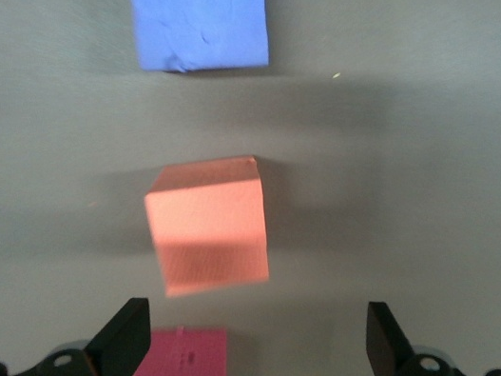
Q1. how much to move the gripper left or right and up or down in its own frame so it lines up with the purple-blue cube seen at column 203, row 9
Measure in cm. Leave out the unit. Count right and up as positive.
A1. [-2.7, 14.3]

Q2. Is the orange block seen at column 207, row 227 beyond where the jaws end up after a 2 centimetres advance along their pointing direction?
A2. yes

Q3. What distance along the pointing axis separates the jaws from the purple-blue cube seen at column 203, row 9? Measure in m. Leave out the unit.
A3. 0.020

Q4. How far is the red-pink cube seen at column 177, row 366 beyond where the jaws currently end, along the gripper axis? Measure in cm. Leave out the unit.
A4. 7.9

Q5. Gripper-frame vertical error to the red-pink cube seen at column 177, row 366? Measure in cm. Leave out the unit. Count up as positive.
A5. -7.0

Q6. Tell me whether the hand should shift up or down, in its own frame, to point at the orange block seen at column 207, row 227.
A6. up

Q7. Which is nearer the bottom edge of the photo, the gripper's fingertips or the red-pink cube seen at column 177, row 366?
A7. the red-pink cube seen at column 177, row 366

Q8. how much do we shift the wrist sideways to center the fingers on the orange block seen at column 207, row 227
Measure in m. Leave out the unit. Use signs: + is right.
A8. -0.029

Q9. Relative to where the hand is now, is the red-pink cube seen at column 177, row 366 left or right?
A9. left

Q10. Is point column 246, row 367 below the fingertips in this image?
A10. yes

